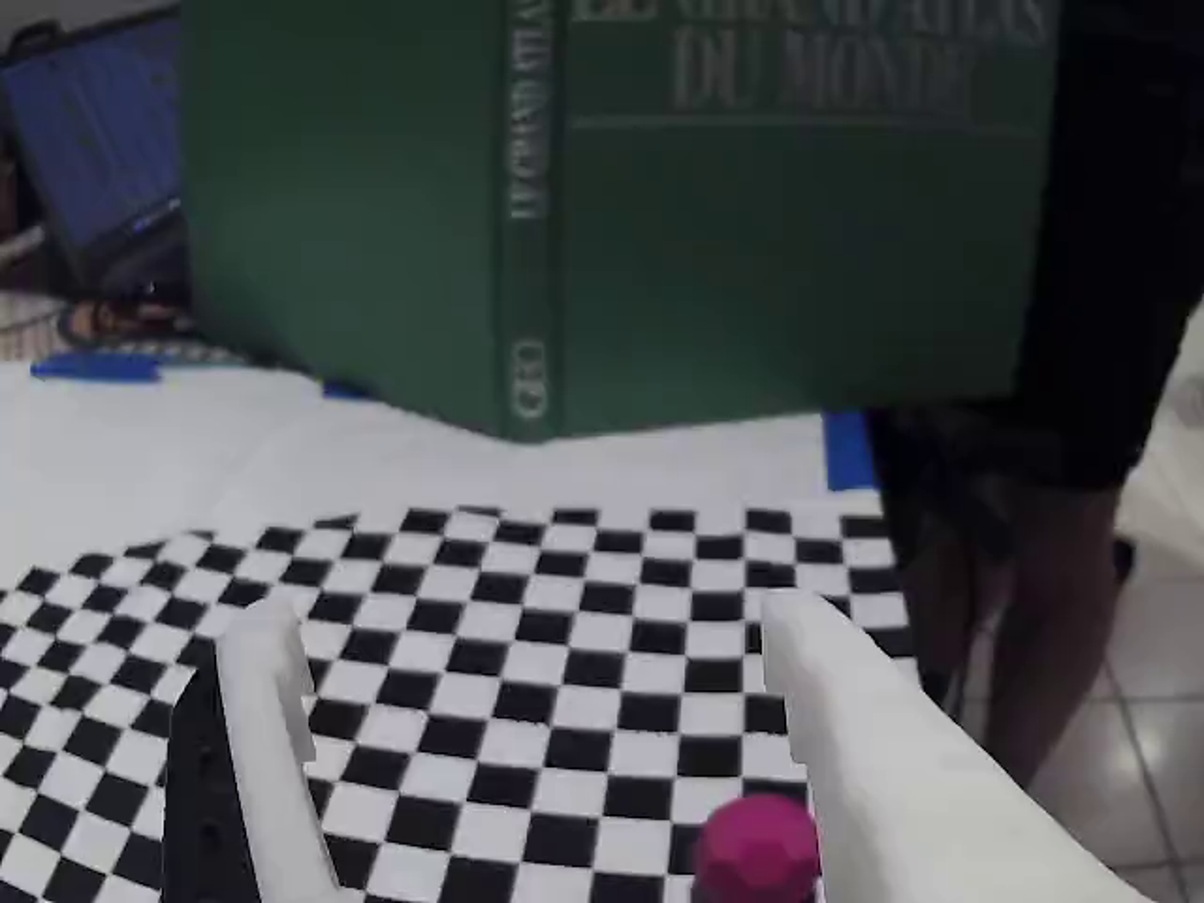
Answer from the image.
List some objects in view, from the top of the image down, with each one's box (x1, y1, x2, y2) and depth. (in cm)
- green hardcover book: [184, 0, 1059, 440], 42.9 cm
- laptop: [0, 9, 188, 301], 67.6 cm
- blue pen: [30, 352, 162, 384], 54.2 cm
- black and white checkerboard: [0, 506, 912, 903], 32.2 cm
- pink ball: [696, 796, 820, 903], 23.2 cm

